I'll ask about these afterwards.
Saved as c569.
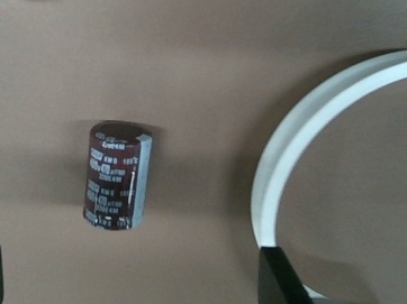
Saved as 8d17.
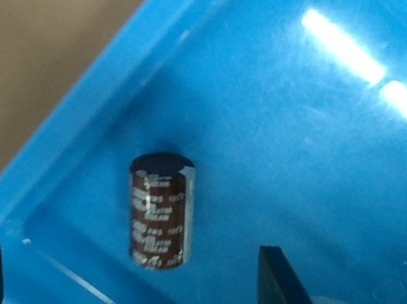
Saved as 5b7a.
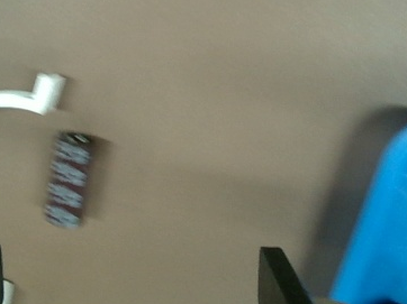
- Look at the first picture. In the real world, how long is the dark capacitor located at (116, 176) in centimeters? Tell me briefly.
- About 5.3 cm.
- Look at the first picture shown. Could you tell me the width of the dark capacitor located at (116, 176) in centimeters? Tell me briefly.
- I'd estimate 2.8 cm.
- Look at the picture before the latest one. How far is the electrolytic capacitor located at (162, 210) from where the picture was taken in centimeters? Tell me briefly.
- It's about 18.5 cm away.
